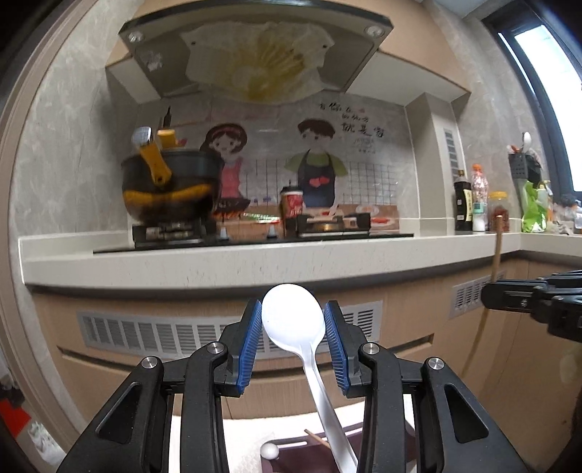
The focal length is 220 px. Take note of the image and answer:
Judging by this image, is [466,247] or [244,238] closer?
[466,247]

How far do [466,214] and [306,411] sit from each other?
0.908 meters

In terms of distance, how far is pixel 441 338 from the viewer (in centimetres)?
39.5

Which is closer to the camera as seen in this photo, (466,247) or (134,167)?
(466,247)

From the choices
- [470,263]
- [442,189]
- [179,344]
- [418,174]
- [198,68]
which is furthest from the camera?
[418,174]

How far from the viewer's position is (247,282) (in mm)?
298

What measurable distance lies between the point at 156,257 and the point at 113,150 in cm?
73.9

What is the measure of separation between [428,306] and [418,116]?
0.988 m

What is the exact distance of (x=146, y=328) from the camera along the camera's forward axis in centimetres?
29.9

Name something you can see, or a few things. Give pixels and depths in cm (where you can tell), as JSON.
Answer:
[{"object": "white ball-topped utensil", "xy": [269, 451]}, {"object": "chopstick", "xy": [497, 247]}, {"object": "white plastic spoon", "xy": [296, 328], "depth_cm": 11.4}, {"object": "kitchen counter", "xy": [225, 260], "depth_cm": 29.1}, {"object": "dark red utensil holder", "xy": [291, 458]}]

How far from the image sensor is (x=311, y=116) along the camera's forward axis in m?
0.876

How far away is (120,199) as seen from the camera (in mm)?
718

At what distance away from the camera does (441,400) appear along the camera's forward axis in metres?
0.044

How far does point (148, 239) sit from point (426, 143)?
1.184 metres

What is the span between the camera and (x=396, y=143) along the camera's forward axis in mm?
948

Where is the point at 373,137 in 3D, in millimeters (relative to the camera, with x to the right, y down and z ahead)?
(386, -514, 925)

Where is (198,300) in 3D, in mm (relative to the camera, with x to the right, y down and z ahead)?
(-141, 82, 312)

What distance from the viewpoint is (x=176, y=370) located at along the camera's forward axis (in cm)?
6.7
